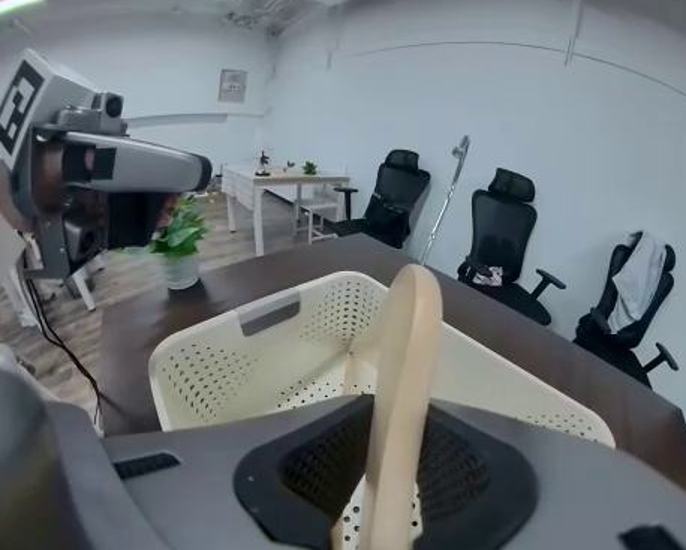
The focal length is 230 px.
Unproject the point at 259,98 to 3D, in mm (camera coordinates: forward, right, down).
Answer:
(3625, -1659, -3206)

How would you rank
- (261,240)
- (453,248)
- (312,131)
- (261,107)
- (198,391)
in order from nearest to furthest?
1. (198,391)
2. (453,248)
3. (261,240)
4. (312,131)
5. (261,107)

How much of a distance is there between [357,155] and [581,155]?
2.108 metres

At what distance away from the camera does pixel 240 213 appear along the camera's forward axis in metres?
3.313

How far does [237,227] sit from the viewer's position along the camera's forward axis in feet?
9.505

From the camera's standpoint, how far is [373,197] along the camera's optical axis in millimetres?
2009

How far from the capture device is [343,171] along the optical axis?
261.9 centimetres

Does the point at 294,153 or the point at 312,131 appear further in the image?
the point at 294,153

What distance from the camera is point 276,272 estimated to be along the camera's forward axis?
0.583 meters

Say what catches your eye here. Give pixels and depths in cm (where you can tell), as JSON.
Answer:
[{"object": "hanger", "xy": [408, 339]}, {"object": "container", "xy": [214, 355], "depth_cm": 21.5}]

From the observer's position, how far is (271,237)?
2.671 meters

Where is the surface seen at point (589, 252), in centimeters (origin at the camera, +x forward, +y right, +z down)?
(93.8, 157.6, -17.5)

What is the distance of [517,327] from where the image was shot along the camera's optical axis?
43.4 cm

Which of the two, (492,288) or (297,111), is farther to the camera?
(297,111)

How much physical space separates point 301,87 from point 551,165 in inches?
136.51

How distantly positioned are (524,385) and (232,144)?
195.96 inches

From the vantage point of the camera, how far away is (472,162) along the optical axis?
148.0 cm

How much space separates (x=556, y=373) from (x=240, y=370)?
55.3cm
